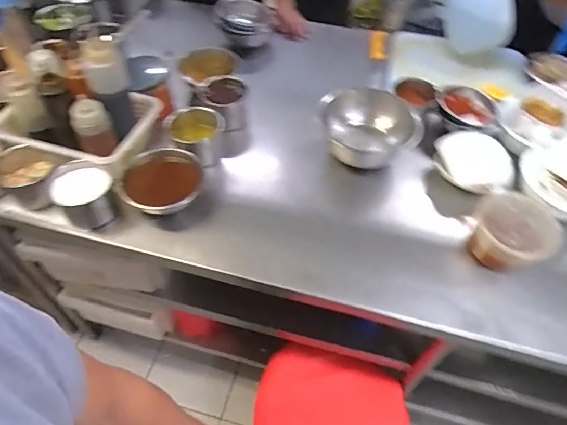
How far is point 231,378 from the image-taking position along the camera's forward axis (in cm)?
152.5

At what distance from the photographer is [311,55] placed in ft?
4.60

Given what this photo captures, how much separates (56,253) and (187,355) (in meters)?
0.72

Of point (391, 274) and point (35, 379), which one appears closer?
point (35, 379)

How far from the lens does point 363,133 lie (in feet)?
3.39

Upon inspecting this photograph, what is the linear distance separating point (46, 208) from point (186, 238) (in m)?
0.30

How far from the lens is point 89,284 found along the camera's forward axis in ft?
3.82

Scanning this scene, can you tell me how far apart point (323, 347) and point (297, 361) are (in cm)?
7.8

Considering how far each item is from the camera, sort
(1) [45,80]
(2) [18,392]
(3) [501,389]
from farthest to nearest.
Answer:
1. (3) [501,389]
2. (1) [45,80]
3. (2) [18,392]

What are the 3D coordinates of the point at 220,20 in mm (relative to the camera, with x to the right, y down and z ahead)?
(-193, -593, 1279)

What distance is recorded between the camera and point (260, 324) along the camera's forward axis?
3.516ft

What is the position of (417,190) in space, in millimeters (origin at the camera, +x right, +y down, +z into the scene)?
(316, -52, 979)

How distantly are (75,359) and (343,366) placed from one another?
80.8 centimetres

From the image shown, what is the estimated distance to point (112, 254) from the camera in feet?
3.04

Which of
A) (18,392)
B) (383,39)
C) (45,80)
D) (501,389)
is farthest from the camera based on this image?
(383,39)

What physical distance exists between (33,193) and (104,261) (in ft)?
0.70

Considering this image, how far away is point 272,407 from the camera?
1017 mm

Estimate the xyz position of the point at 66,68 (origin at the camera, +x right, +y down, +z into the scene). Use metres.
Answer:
(-0.466, -0.310, 0.892)

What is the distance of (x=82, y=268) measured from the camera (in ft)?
3.40

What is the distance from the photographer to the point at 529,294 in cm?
83.3

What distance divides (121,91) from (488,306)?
3.011ft

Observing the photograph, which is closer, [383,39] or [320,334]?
[320,334]
